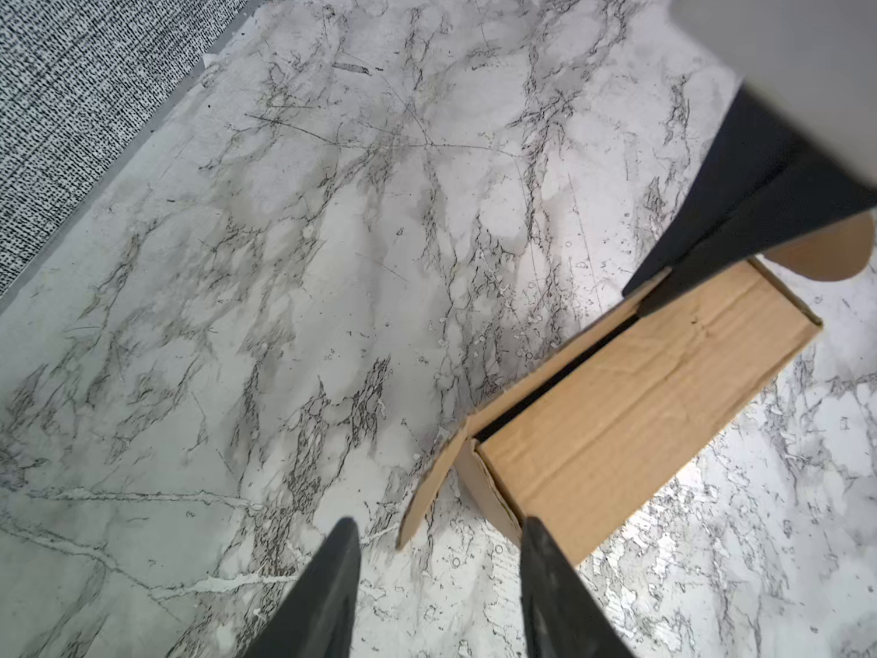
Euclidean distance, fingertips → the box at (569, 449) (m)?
0.067m
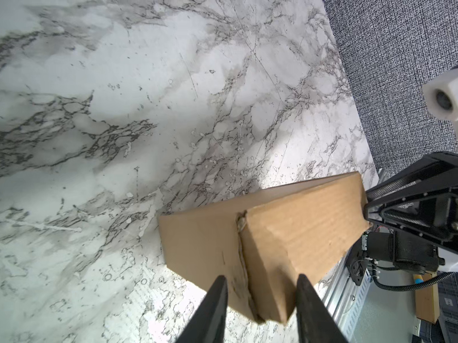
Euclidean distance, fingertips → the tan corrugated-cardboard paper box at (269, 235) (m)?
0.028m
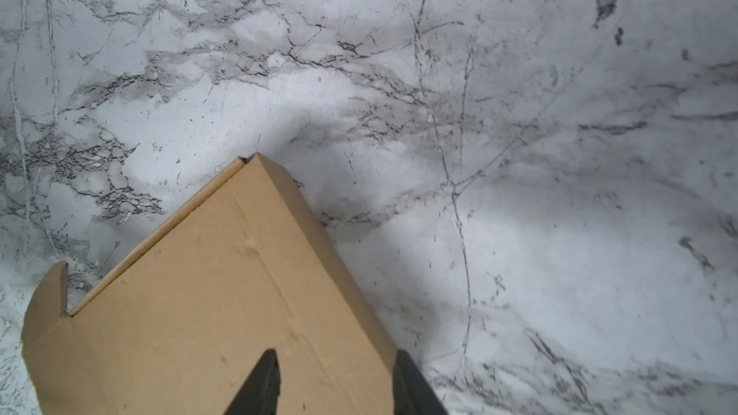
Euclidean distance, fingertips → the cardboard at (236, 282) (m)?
0.088m
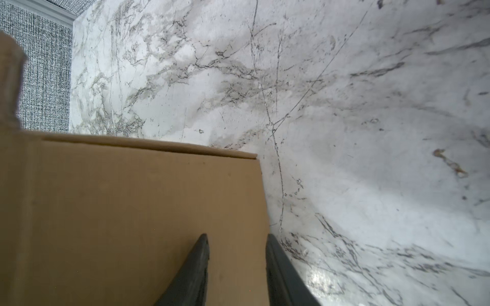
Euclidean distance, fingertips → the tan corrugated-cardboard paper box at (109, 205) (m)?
0.066m
